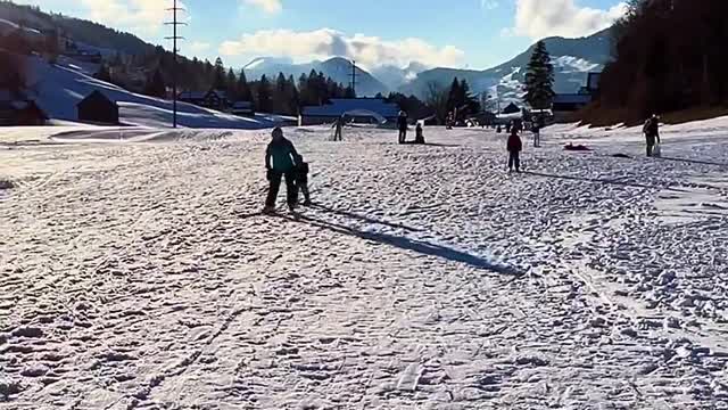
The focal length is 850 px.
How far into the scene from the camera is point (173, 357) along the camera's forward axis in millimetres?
6586

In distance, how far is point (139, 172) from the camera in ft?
79.9

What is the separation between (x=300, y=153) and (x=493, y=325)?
81.1 feet

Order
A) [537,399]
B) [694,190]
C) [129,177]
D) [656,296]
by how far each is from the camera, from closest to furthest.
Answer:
[537,399] → [656,296] → [694,190] → [129,177]

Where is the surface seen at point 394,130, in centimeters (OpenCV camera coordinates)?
(232, -574, 6562)

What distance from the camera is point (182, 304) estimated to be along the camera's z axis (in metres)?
8.30

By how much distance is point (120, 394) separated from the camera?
571 centimetres

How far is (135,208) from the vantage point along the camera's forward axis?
630 inches

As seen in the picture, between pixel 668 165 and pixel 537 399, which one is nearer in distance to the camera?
pixel 537 399

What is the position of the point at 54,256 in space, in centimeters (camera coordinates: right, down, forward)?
(-395, 66, 1088)

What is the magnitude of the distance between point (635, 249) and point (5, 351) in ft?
26.4

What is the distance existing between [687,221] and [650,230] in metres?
1.41

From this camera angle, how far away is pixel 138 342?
6.98 m

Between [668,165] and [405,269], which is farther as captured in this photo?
[668,165]

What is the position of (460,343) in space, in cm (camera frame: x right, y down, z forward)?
(79, 114, 703)

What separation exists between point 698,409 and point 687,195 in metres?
13.2

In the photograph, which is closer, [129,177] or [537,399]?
[537,399]

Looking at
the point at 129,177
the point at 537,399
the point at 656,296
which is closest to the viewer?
the point at 537,399

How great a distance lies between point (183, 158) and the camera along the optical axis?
2991 cm

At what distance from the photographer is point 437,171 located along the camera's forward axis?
76.5ft

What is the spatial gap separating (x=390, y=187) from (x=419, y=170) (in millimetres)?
4462

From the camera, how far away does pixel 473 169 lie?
24.2 meters

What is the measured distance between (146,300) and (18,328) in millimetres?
1413
